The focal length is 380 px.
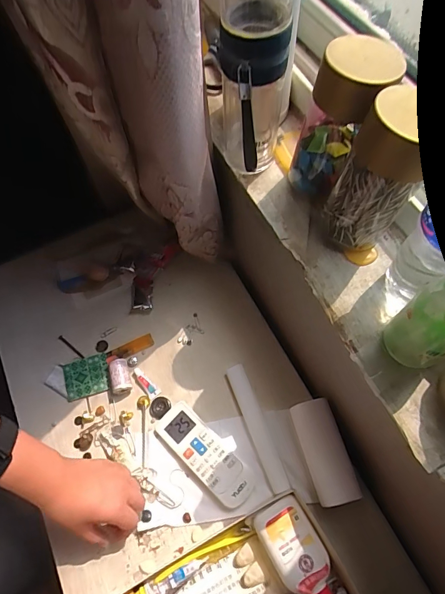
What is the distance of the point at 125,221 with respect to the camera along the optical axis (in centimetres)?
67.8

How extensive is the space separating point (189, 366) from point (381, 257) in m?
0.312

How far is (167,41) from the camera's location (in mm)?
283

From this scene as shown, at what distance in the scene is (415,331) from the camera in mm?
330

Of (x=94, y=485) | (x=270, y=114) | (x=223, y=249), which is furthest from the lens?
(x=223, y=249)

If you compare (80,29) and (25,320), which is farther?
(25,320)

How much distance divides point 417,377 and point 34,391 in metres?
0.532

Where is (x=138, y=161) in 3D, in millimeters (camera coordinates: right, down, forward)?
(-98, -159, 442)

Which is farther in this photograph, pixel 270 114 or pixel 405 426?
pixel 270 114

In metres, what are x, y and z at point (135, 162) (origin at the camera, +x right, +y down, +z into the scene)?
(-0.103, -0.159, 0.449)

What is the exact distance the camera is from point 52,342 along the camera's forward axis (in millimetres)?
602

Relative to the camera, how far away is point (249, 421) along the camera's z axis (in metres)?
0.538

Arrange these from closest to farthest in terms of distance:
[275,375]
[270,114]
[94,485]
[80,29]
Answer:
[80,29], [94,485], [270,114], [275,375]

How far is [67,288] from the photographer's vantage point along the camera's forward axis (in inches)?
25.19

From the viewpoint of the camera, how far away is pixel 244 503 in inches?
19.25

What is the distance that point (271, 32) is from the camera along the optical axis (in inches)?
13.22

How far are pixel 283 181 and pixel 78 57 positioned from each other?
0.852ft

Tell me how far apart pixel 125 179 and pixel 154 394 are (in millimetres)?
302

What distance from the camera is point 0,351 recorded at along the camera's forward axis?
60.0 centimetres

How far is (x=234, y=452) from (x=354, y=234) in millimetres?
328

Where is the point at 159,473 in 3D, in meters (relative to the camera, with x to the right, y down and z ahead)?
(-0.085, 0.237, 0.510)

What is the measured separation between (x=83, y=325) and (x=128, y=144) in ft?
1.019

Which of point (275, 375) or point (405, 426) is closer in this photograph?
point (405, 426)
